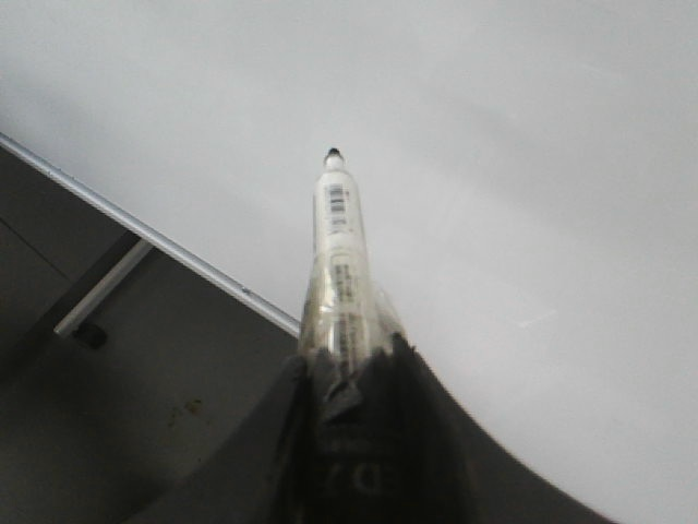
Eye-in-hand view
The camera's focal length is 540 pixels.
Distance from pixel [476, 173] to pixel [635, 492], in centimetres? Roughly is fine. 23 centimetres
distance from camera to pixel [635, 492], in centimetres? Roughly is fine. 36 centimetres
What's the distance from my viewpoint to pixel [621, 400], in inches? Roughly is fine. 13 inches
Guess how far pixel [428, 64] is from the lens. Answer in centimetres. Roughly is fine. 33 centimetres
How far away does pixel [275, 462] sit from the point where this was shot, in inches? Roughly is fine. 3 inches
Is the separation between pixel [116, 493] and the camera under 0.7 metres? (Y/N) N
